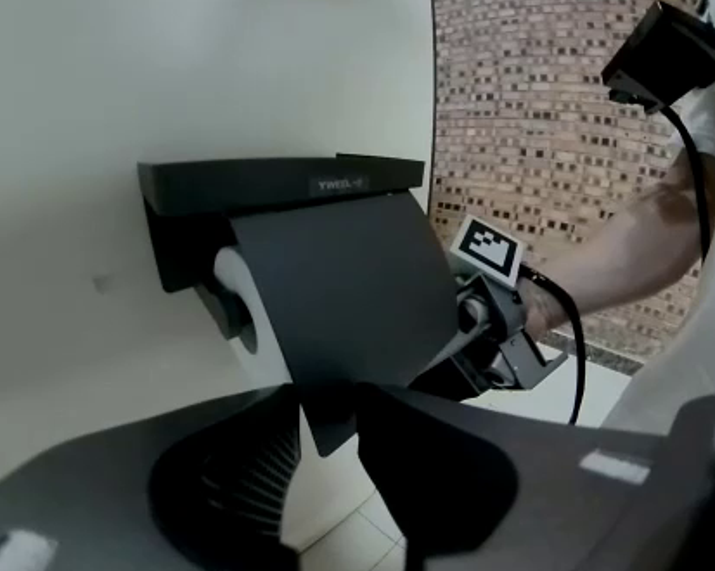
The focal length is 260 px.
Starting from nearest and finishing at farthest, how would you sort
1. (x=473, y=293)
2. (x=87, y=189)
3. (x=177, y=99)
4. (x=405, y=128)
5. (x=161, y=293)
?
1. (x=87, y=189)
2. (x=177, y=99)
3. (x=161, y=293)
4. (x=473, y=293)
5. (x=405, y=128)

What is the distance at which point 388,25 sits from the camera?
0.25 meters

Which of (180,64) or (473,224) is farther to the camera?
(473,224)

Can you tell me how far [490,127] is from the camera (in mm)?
1433

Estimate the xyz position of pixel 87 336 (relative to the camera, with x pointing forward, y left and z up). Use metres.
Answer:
(0.135, 0.198, -0.045)

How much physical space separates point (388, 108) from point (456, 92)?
5.775 ft

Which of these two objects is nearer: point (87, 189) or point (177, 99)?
point (87, 189)

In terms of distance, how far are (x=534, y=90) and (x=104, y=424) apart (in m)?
2.08

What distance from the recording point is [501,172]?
4.859ft

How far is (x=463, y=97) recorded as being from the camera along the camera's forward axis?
4.851 ft

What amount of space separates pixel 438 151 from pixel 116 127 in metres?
2.00

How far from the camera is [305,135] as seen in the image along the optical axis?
22.4 cm

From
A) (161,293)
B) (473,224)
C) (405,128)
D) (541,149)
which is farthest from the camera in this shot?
(541,149)

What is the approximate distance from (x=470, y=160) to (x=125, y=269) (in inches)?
75.86

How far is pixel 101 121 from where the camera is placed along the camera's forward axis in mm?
102

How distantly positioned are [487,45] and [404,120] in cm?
180.1

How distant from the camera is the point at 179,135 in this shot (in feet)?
0.47

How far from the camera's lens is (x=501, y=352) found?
0.22m

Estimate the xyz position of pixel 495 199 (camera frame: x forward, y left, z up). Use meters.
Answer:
(1.559, -0.911, 0.535)

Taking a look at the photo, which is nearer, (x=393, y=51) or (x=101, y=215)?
(x=101, y=215)

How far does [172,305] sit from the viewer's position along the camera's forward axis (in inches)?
7.15

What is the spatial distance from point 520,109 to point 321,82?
1.71 metres

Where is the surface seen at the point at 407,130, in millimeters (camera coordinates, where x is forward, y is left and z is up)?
(337, -77, 221)
